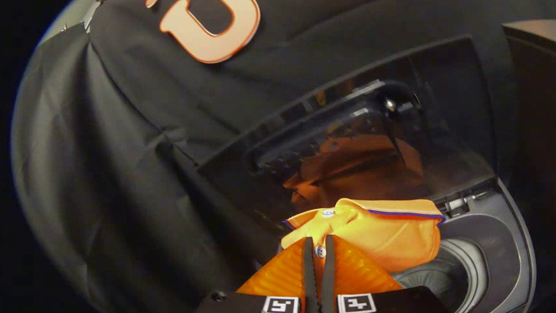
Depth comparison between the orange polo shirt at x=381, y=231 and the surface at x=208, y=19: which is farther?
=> The surface at x=208, y=19
